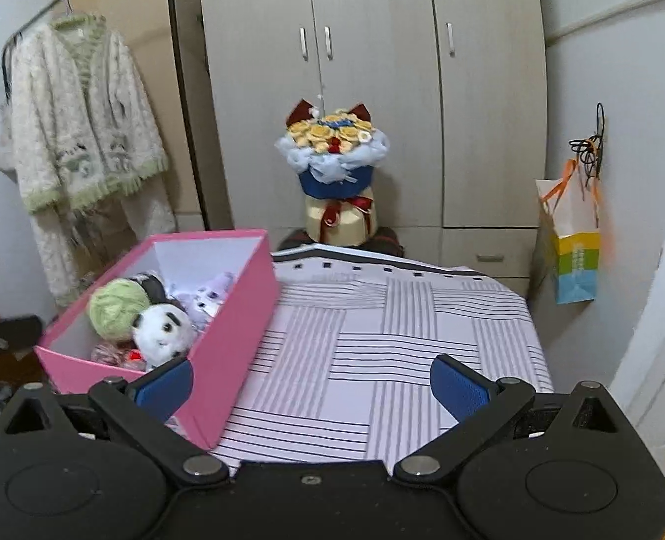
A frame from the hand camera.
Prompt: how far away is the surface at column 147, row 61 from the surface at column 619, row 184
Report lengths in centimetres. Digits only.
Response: 148.0

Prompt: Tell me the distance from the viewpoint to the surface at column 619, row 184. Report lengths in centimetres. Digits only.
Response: 57.3

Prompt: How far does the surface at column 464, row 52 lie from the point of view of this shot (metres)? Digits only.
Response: 0.873

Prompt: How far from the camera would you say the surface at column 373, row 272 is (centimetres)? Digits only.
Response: 62.4

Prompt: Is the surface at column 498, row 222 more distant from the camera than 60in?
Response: No

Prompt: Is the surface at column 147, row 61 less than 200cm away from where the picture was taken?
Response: Yes

